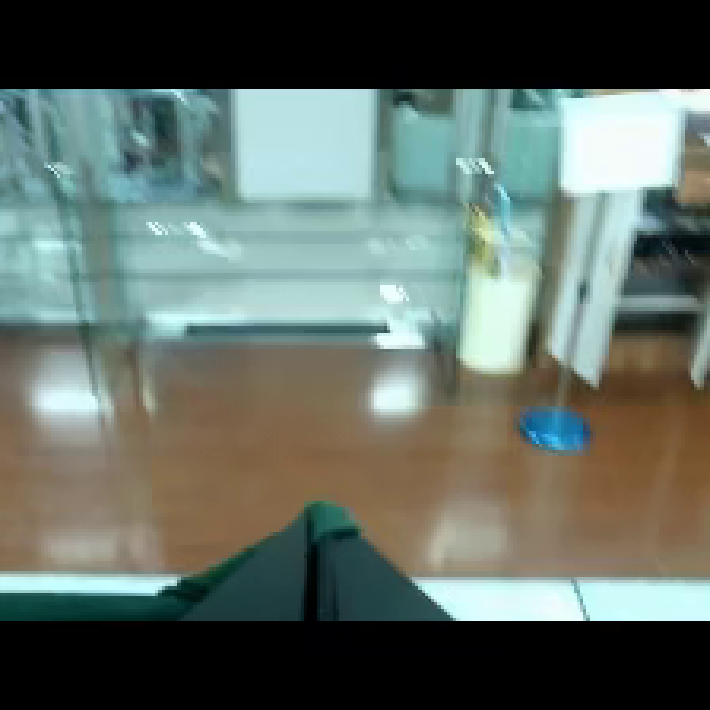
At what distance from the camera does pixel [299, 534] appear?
17.7 centimeters
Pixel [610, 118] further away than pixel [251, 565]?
yes
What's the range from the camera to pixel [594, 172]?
129.3 centimeters
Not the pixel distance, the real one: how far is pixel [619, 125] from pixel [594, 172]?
8.5 centimeters
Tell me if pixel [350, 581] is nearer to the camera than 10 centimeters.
no
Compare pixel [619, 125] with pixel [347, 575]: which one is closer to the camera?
pixel [347, 575]
